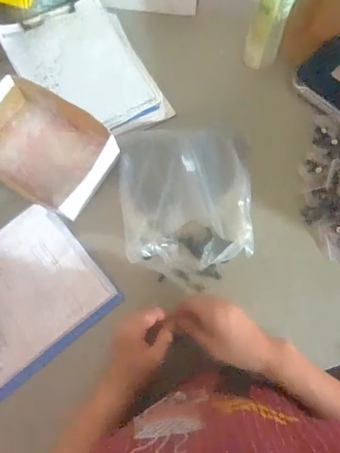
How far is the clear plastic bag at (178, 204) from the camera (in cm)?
53.7
